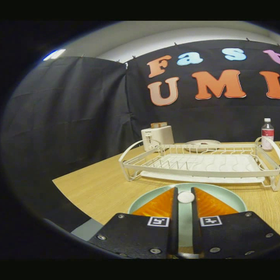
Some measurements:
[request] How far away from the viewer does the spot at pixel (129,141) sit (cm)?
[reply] Somewhere near 111.6 centimeters.
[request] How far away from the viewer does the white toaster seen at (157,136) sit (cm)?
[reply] Somewhere near 64.7 centimeters.
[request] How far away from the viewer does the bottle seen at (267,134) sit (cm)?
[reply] Somewhere near 32.1 centimeters.
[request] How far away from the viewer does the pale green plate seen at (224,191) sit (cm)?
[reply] Somewhere near 18.3 centimeters.
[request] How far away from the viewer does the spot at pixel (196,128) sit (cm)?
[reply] Somewhere near 78.7 centimeters.
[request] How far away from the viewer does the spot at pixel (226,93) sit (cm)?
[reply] Somewhere near 61.3 centimeters.
